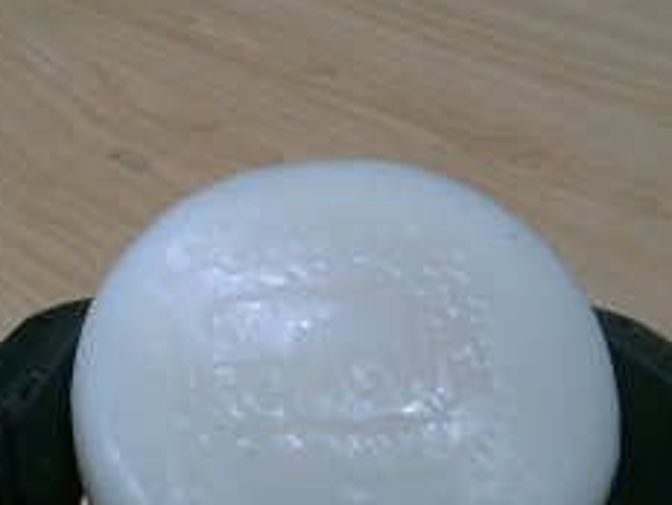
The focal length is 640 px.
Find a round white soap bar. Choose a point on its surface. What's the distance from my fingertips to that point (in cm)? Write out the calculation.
Where the fingertips would meet: at (320, 354), depth ≈ 11.2 cm
Round white soap bar: at (346, 415), depth ≈ 6.8 cm
Ahead = object depth - fingertip depth = 6.8 - 11.2 = -4.4 cm
Right of the fingertips ≈ -0.1 cm
Down from the fingertips ≈ 0.4 cm
Total distance = √(ahead² + right² + down²) = √((-4.4)² + (-0.1)² + 0.4²) = 4.4 cm
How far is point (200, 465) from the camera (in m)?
0.07
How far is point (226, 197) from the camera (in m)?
0.08
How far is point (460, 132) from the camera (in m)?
0.28
